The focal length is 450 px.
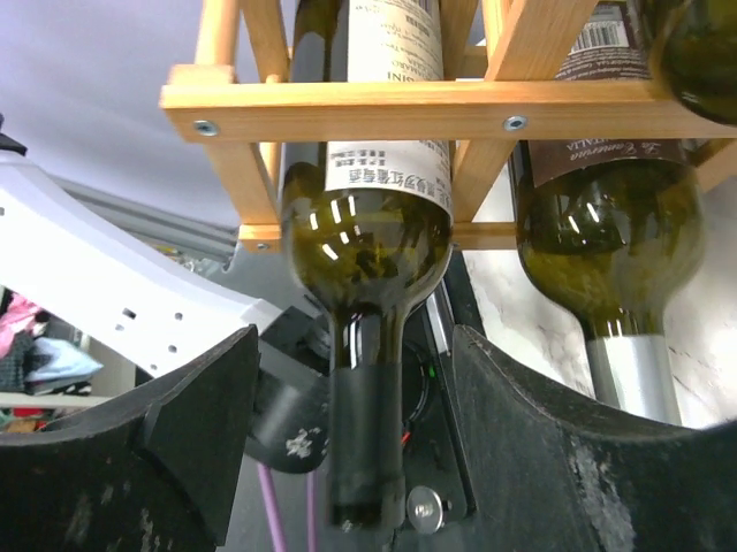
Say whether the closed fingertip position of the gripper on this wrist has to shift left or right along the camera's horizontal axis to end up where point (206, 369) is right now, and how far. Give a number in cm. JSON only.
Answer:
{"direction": "left", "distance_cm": 3.3}

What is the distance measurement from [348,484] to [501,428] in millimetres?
84

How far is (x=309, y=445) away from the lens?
240 mm

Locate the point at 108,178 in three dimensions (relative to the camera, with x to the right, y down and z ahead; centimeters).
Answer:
(-29.1, -11.1, 49.5)

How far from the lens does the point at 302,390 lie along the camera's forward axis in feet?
0.74

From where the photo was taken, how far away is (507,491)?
3.40 inches

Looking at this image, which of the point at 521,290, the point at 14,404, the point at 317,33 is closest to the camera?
the point at 317,33

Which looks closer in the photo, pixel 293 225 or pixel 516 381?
pixel 516 381

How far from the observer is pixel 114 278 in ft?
0.79

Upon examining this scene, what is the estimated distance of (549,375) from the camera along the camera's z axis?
280 millimetres

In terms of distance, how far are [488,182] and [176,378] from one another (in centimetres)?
15.5

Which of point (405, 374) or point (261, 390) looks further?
point (405, 374)

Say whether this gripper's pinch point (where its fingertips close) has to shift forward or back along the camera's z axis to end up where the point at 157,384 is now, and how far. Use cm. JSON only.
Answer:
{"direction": "back", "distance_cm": 5.1}

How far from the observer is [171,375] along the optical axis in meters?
0.10

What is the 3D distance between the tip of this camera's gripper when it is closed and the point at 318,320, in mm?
114

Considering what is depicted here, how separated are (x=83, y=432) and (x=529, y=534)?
0.07 m

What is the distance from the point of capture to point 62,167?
0.47m

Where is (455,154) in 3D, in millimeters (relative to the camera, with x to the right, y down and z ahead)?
(36, -54, 194)

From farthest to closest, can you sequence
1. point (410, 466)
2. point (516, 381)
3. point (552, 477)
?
point (410, 466) > point (516, 381) > point (552, 477)

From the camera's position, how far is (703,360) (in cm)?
22.7

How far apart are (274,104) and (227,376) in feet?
0.28

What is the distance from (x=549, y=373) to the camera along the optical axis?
0.28 m

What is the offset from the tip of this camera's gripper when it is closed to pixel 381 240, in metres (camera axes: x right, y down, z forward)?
(0.009, -0.034, 0.020)

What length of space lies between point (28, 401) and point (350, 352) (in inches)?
73.23

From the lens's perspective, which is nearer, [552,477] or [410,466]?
[552,477]

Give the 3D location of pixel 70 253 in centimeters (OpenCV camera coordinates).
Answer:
(-16.2, -1.4, 24.0)

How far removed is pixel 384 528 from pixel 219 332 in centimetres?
13.4
